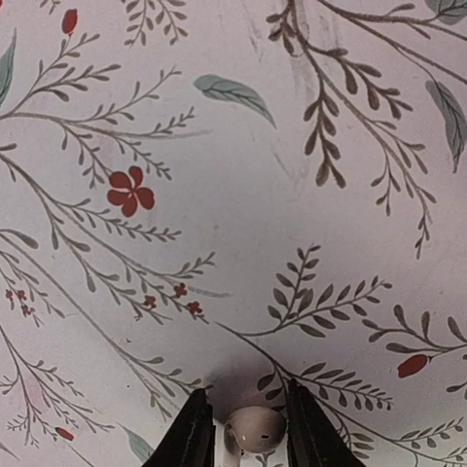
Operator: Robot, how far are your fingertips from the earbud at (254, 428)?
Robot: Estimated at 0.4 in.
